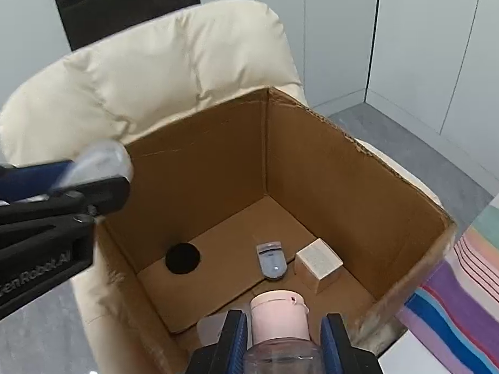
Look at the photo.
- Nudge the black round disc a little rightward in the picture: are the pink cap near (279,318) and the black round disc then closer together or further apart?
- Closer together
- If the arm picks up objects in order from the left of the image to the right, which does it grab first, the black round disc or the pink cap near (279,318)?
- The black round disc
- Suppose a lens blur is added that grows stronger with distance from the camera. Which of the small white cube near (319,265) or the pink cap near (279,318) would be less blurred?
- The pink cap
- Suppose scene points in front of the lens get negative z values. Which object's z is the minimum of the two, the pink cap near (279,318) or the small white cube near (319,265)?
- The small white cube
